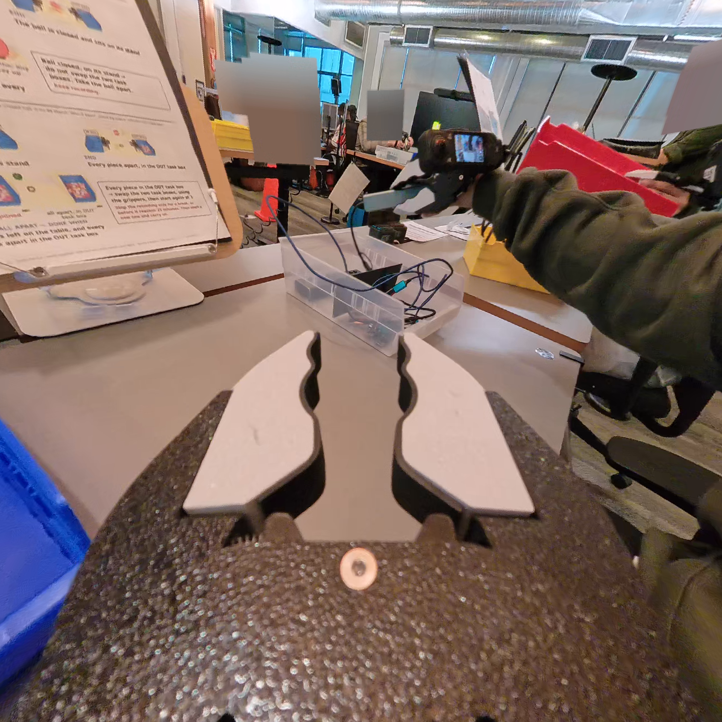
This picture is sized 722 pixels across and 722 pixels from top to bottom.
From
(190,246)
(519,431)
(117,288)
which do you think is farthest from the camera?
(117,288)

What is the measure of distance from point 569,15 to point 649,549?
6.820 meters

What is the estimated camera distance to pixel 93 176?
0.347 meters

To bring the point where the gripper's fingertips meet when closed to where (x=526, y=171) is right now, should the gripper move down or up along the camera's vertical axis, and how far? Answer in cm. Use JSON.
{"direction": "up", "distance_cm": 25.8}

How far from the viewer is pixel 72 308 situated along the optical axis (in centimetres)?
43.2

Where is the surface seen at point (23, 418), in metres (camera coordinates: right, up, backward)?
(-0.326, -0.056, -0.293)

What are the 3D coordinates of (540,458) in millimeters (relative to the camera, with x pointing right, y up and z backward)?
(43, -23, -72)

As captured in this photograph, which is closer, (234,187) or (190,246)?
(190,246)

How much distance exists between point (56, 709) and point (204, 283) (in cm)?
61.8

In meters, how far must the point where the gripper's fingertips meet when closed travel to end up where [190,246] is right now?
0.397

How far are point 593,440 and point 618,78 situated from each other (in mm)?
3915

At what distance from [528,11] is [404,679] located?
7077mm

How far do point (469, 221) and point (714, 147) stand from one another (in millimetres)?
815

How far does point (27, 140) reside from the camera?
30.7 centimetres

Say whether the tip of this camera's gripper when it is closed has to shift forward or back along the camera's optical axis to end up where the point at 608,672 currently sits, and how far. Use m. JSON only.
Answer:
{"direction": "back", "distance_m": 0.104}

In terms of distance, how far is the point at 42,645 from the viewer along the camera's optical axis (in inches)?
6.70

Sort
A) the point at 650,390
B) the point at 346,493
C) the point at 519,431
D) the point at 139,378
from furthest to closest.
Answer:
the point at 650,390 > the point at 139,378 > the point at 346,493 > the point at 519,431

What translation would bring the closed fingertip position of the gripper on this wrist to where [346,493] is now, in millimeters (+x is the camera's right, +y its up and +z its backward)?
(-14, -139, -151)

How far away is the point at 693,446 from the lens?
5.293 ft

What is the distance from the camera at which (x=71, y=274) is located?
331 millimetres

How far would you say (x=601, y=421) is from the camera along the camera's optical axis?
1.634m

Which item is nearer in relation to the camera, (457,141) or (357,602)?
(357,602)

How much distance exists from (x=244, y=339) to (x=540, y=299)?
751 mm

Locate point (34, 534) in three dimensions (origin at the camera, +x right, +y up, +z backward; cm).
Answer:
(-24.0, -12.7, -22.3)

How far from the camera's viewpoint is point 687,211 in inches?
27.09

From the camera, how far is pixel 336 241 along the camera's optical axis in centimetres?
65.6
